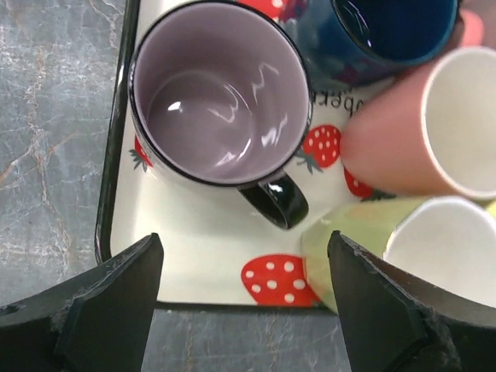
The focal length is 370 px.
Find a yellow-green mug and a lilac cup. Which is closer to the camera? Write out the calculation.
Yellow-green mug: at (434, 235), depth ≈ 19.9 cm
Lilac cup: at (220, 84), depth ≈ 23.7 cm
Comparison: 19.9 < 23.7
Closer: yellow-green mug
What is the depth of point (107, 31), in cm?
24.3
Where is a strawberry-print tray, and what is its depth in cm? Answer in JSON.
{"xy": [232, 260], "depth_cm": 26.4}
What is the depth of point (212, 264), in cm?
25.9
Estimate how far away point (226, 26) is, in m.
0.184
